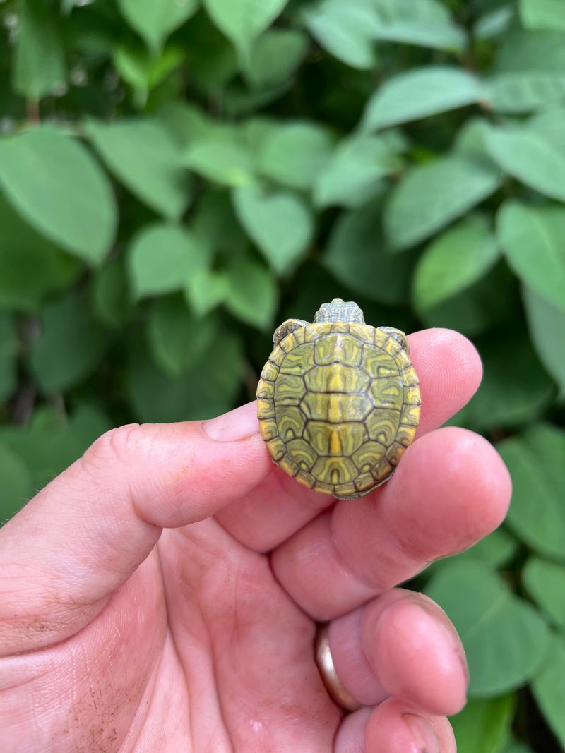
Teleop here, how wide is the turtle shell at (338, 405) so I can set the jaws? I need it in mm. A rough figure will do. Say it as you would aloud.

Twenty-eight millimetres.

